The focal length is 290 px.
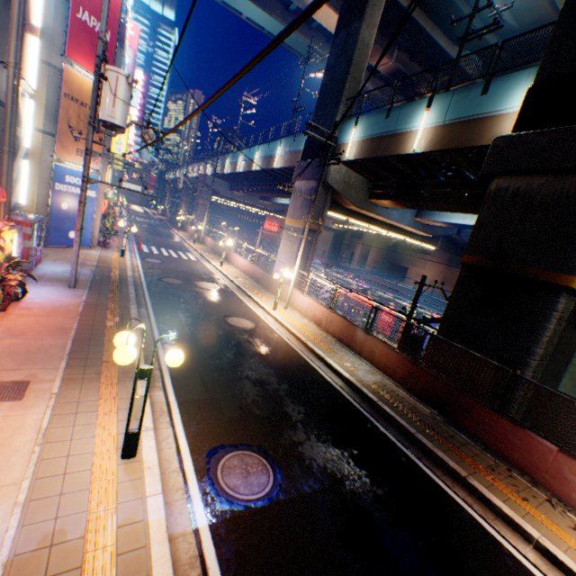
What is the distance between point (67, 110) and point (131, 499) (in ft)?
59.6

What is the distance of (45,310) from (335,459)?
9.44 metres

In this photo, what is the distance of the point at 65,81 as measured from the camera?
1403cm

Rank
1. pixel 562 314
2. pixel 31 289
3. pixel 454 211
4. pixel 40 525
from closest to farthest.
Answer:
1. pixel 40 525
2. pixel 562 314
3. pixel 31 289
4. pixel 454 211

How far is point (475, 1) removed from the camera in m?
12.7

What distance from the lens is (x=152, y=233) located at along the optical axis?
34031 millimetres

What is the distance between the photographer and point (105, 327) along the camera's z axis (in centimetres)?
886

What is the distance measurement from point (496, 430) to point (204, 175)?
46829 millimetres

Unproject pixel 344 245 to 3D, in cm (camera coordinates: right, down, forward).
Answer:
(1229, -934, 6294)

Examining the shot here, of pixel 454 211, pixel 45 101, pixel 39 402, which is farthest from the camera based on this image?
pixel 454 211

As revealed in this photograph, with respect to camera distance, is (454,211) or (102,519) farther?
(454,211)

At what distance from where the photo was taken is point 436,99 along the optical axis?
1314cm

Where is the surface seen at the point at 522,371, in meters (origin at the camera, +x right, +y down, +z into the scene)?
(7.19, 2.55, 8.83)

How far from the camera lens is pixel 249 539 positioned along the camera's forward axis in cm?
425

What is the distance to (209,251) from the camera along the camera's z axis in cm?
3042

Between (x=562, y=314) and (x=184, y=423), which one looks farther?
(x=562, y=314)

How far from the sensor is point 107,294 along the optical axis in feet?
37.5

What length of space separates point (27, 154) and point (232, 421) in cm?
1331

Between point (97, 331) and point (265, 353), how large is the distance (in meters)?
5.34

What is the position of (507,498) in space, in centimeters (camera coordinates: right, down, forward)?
(473, 453, 621)

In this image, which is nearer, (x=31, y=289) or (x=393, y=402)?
(x=393, y=402)

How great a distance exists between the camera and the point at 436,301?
110ft

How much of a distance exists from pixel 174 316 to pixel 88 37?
589 inches
